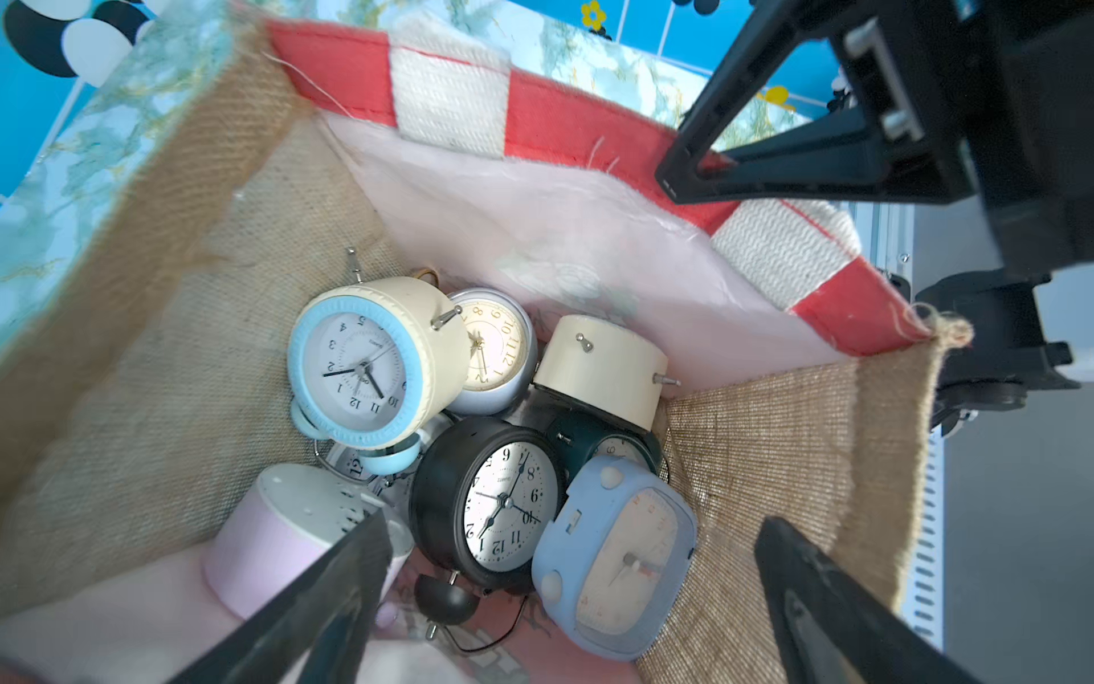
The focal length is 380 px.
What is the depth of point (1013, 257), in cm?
7.7
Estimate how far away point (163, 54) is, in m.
0.37
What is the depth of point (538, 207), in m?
0.18
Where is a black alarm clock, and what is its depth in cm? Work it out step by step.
Pixel: (488, 488)
Opposite edges: (415, 477), (548, 522)
Apparent span = √((548 − 415)² + (522 − 477)²) = 140 px
Physical span ≈ 8.7 cm
Depth = focal length × physical span ÷ apparent span = 380 × 8.7 ÷ 140 = 23.6 cm
